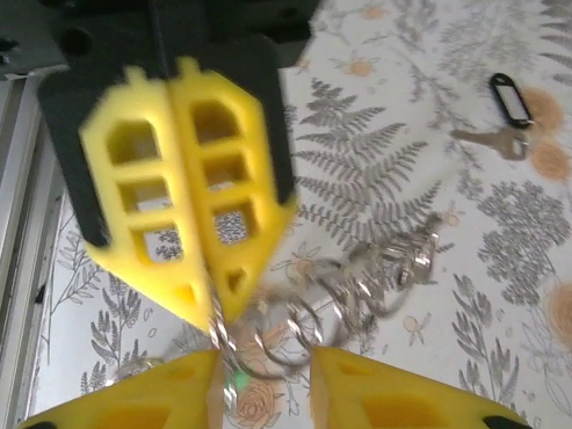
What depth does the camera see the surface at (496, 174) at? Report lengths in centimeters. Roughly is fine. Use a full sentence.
Along the camera's viewing axis, the surface at (496, 174) is 31 centimeters out.

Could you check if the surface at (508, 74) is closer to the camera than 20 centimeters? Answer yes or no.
no

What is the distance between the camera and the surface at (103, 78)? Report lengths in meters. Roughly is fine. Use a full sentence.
The distance between the lens and the surface at (103, 78) is 0.09 meters.

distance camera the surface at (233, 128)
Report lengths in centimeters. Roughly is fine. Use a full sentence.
Measured from the camera, the surface at (233, 128) is 11 centimeters away.

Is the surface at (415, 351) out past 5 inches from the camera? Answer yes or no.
yes

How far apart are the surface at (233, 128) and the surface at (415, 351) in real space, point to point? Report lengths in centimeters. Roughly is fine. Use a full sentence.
The surface at (233, 128) and the surface at (415, 351) sit about 20 centimeters from each other.

